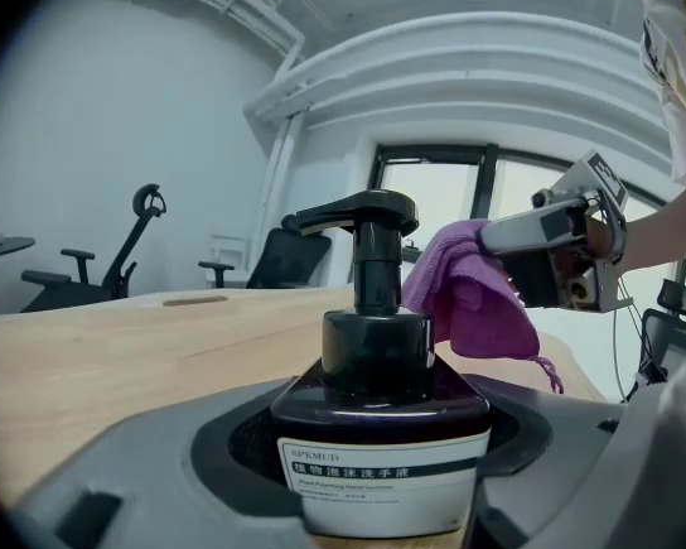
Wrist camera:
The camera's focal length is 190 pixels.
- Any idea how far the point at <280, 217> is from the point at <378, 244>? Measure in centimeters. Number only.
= 184.6
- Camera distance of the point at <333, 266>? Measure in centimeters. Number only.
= 144.1
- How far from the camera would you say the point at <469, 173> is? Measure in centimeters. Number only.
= 107.2
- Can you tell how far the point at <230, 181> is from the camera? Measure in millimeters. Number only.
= 1599
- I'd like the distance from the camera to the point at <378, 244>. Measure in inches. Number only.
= 3.5
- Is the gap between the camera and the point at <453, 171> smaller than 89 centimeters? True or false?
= False
